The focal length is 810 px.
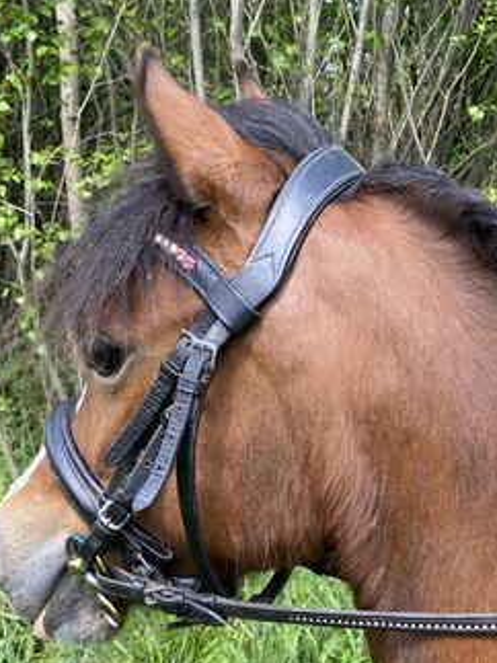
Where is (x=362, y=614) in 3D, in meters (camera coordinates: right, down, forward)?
(0.16, 0.40, 1.09)

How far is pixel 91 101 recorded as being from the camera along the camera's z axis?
5064 millimetres

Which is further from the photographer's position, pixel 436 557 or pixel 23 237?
pixel 23 237

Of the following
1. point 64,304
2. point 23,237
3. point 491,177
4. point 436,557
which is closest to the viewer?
point 436,557

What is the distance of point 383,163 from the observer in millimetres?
1357

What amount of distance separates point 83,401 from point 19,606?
0.39m

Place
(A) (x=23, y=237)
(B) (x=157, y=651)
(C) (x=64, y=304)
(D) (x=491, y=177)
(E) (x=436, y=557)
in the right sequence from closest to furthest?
(E) (x=436, y=557) < (C) (x=64, y=304) < (B) (x=157, y=651) < (A) (x=23, y=237) < (D) (x=491, y=177)

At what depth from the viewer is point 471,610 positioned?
1071mm

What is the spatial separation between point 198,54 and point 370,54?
1.06 m

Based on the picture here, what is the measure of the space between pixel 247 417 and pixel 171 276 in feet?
0.79

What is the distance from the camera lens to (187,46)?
4.85 meters

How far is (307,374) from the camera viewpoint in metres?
1.13

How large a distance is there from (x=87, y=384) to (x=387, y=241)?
1.73 feet

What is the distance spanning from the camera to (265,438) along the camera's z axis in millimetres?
1157

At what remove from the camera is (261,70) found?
16.5ft

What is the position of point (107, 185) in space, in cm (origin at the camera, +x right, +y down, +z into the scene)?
(-25, -25, 149)

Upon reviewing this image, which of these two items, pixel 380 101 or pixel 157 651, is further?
pixel 380 101

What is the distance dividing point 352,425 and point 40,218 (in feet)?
14.1

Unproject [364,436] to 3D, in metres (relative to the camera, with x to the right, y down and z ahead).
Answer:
(0.16, 0.15, 1.10)

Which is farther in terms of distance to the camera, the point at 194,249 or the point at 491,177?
the point at 491,177

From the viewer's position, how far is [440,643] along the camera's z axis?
1.09m

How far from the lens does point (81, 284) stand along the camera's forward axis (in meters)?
1.27

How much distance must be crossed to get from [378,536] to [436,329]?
30 cm
